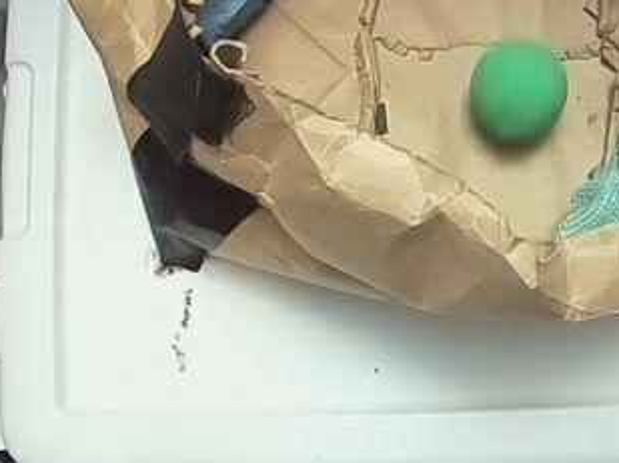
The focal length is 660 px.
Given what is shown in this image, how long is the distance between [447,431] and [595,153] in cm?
14.0

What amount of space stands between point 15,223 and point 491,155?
8.48 inches

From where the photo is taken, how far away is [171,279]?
295mm

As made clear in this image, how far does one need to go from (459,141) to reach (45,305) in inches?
7.77

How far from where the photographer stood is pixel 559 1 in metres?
0.301

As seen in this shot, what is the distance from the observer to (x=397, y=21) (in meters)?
0.308

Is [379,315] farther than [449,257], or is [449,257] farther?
[379,315]

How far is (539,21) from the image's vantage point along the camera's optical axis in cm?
30.1

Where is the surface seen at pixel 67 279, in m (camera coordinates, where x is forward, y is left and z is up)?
(0.300, 0.107, -0.021)

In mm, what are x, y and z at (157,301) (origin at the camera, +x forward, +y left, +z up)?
(294, 67, -30)

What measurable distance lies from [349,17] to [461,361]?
0.538 ft

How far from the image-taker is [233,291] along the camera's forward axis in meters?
0.292

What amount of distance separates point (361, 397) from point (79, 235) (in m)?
0.144

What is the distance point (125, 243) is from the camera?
0.985 feet

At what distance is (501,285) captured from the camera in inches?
8.05

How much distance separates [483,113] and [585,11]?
7.3cm

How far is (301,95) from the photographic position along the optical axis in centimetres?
30.6

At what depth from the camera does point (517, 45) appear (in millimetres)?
279

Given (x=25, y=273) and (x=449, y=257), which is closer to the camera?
(x=449, y=257)

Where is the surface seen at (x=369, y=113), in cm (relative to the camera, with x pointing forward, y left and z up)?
(29.9, -2.6, 5.3)
